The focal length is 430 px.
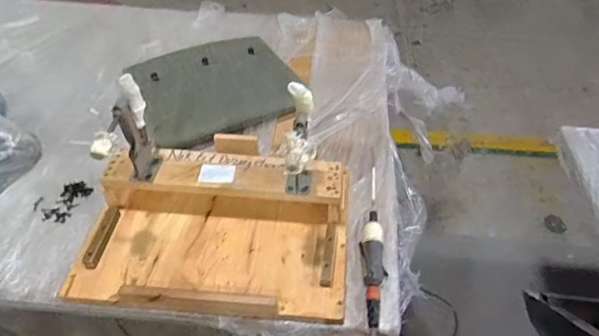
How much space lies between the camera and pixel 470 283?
1.796 metres

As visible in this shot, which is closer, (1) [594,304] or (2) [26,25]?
(1) [594,304]

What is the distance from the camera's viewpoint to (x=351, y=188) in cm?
104.6

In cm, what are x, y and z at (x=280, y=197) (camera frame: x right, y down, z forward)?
(-3.7, 6.0, 89.6)

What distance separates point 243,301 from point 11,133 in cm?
67.9

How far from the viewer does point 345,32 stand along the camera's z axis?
61.38 inches

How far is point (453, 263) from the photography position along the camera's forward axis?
1.840 meters

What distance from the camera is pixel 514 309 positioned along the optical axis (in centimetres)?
171.7

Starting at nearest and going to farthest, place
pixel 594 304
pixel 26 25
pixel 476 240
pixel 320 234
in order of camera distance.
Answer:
1. pixel 320 234
2. pixel 594 304
3. pixel 26 25
4. pixel 476 240

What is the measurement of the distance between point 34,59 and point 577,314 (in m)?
1.896

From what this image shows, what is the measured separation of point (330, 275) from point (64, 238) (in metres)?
0.573

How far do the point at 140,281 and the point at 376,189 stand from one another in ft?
1.777

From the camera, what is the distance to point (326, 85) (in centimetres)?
132.3

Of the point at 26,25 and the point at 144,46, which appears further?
the point at 26,25

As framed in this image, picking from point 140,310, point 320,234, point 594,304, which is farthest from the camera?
point 594,304

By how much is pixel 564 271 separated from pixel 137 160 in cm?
144.8

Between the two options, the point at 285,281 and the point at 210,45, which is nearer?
the point at 285,281

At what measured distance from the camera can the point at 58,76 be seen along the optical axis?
136.6cm

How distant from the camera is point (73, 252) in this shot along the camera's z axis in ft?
3.046

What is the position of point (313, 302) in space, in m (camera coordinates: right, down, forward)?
(0.028, 0.254, 0.824)

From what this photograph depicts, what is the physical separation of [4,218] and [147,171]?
348mm

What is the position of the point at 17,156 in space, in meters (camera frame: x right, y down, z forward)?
(-0.648, -0.026, 1.027)

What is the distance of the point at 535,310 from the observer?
4.924 feet
